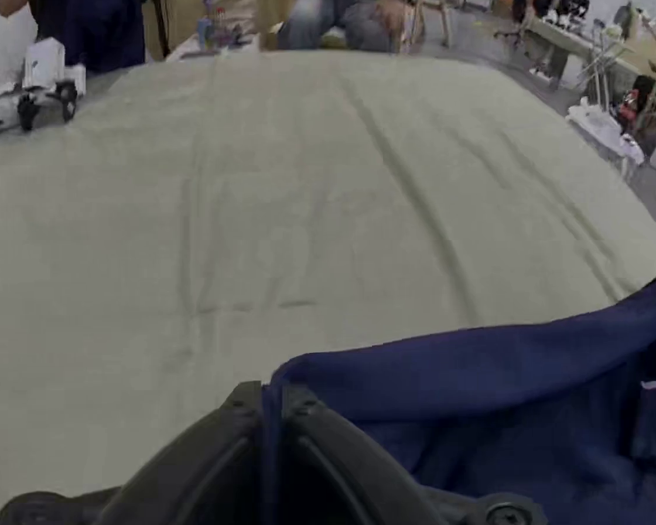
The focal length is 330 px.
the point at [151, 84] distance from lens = 24.9 inches
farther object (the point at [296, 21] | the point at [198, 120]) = the point at [296, 21]
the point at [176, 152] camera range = 17.7 inches
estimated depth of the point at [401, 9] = 32.6 inches
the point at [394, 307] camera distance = 12.6 inches
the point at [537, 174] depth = 19.8 inches
